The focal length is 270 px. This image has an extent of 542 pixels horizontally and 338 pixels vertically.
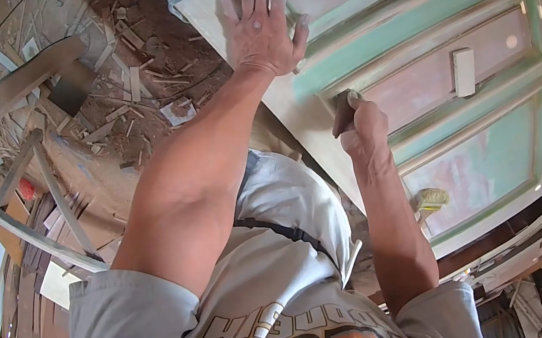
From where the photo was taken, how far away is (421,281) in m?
0.317

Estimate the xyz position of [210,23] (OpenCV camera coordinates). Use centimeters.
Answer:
(-11.1, -24.2, 39.5)

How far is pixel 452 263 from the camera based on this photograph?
3.554 feet

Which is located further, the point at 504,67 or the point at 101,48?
the point at 101,48

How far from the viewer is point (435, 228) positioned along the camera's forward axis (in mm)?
794

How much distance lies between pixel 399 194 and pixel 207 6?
436mm

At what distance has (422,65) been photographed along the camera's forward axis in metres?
0.435

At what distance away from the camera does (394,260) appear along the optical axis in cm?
34.3

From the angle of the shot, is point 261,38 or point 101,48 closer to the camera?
point 261,38

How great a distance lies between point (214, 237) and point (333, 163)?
1.328 feet

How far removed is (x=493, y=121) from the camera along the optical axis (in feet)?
1.628

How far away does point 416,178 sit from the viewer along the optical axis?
635 millimetres

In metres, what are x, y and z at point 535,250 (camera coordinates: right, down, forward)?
(1.543, 0.513, 0.929)

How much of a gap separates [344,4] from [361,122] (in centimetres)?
20.9

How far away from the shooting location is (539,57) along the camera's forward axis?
0.351 metres

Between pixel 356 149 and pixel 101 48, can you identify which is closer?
pixel 356 149

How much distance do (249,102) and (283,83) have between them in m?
0.157

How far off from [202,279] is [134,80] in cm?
137.2

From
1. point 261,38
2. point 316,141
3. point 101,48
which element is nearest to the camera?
point 261,38

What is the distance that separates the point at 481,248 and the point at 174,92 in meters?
1.793

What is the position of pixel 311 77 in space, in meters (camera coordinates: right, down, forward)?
(0.071, -0.167, 0.460)

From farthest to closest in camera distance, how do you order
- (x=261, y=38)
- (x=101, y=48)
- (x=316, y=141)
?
1. (x=101, y=48)
2. (x=316, y=141)
3. (x=261, y=38)

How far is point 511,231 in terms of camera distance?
0.884 m
